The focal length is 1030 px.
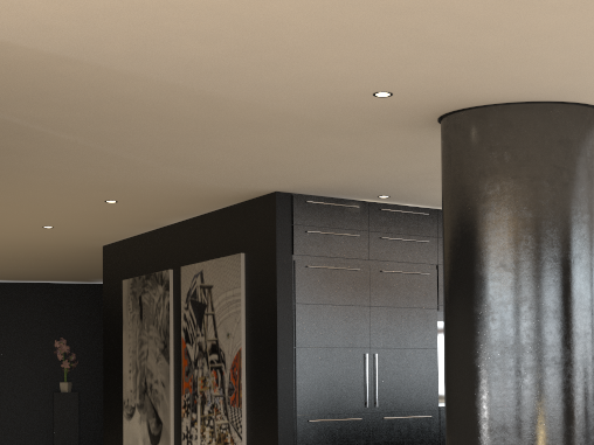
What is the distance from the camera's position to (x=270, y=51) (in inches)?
187

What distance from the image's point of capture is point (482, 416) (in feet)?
17.6

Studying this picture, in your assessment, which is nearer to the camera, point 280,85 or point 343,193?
point 280,85

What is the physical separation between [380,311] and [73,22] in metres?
4.57

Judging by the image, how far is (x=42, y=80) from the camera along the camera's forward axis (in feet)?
17.1

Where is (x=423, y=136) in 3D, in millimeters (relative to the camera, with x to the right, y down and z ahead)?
(769, -519, 6303)

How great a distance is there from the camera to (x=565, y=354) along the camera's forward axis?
5323 millimetres

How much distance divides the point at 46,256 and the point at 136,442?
9.91 feet

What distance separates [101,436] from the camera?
1509 centimetres

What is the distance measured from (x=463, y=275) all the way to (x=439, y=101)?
934mm

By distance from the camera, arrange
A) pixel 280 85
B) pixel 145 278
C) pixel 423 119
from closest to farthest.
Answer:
pixel 280 85
pixel 423 119
pixel 145 278

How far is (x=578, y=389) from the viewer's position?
5.31 meters

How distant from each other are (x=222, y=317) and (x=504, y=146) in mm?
3770

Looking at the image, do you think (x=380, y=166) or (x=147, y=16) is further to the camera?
(x=380, y=166)

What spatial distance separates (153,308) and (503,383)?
517 centimetres

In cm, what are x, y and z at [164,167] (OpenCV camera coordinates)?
(-90, -36, 725)

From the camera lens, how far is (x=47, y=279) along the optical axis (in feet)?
48.8

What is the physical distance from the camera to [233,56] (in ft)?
15.9

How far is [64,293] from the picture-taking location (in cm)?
1529

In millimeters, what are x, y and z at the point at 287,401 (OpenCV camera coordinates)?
(-80, 1374, 7881)

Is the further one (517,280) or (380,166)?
(380,166)

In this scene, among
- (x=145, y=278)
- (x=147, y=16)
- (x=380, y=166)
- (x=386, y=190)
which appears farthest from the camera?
(x=145, y=278)

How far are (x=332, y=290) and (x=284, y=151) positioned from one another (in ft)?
5.96
